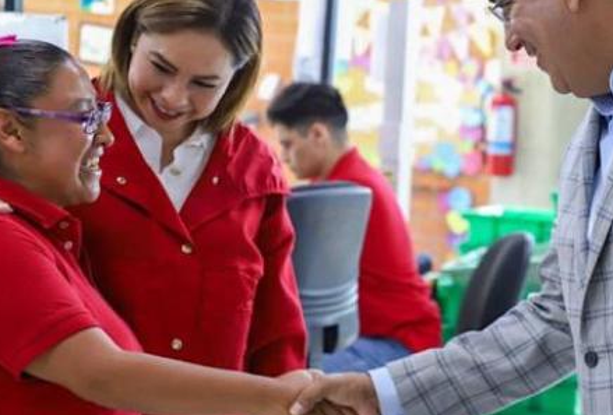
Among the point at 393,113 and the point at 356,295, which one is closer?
the point at 356,295

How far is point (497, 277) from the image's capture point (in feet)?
12.7

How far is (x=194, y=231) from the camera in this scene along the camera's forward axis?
192cm

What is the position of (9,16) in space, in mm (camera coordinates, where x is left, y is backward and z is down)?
(615, -2499, -396)

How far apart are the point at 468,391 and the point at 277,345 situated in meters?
0.34

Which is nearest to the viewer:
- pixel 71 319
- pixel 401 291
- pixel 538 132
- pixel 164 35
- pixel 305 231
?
pixel 71 319

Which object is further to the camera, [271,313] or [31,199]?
[271,313]

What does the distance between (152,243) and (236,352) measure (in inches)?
9.5

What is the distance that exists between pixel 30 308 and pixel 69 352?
7 centimetres

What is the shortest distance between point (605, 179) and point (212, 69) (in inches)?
27.0

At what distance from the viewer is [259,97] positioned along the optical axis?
6.29 meters

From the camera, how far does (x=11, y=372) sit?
58.1 inches

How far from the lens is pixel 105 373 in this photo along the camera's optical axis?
4.91 ft

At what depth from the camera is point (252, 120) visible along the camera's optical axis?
645cm

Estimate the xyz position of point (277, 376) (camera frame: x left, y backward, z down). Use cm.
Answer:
(5, -204, 29)

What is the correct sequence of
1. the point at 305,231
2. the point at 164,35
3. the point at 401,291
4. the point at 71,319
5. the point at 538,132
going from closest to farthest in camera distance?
the point at 71,319, the point at 164,35, the point at 305,231, the point at 401,291, the point at 538,132

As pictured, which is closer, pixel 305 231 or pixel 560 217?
pixel 560 217

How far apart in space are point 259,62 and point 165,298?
447 mm

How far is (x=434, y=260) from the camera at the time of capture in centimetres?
639

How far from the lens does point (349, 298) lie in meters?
3.29

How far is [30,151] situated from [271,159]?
0.52m

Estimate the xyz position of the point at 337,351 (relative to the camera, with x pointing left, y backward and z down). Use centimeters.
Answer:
(-9, -337, 40)

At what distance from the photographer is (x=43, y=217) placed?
1.61 meters
